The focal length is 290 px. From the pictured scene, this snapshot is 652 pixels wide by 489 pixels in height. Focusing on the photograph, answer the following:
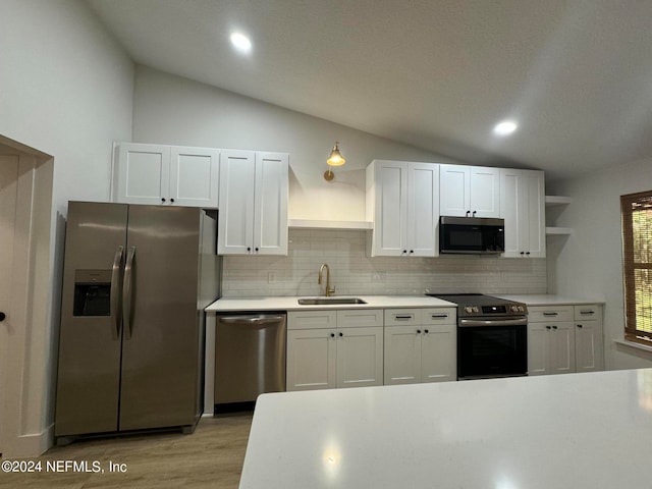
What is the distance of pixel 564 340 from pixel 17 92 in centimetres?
489

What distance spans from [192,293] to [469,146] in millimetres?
3176

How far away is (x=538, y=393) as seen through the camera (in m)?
0.99

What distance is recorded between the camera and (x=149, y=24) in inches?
96.4

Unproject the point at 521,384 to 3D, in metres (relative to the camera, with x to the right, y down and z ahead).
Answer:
(0.71, 0.51, 1.06)

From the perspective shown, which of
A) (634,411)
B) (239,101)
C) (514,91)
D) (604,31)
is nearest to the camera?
(634,411)

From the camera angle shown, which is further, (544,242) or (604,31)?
(544,242)

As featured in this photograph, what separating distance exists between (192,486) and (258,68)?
319 cm

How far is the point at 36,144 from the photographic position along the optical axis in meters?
1.91

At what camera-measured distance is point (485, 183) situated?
3283 millimetres

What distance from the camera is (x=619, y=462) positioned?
2.15ft

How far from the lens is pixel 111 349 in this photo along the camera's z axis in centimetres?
216

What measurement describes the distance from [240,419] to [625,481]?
8.23ft

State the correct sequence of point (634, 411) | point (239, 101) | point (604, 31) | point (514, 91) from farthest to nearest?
point (239, 101) → point (514, 91) → point (604, 31) → point (634, 411)

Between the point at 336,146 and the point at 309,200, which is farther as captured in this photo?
the point at 309,200

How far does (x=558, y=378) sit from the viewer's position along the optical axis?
1.12 metres

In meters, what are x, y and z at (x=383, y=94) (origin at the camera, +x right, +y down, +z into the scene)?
(0.52, -1.35, 2.62)

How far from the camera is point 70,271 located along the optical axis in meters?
2.13

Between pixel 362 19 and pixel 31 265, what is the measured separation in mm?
2784

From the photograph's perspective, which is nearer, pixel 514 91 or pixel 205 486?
pixel 205 486

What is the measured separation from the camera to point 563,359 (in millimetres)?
2988

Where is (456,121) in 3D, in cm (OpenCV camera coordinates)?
(126, -118, 282)

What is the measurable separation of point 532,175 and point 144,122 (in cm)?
434
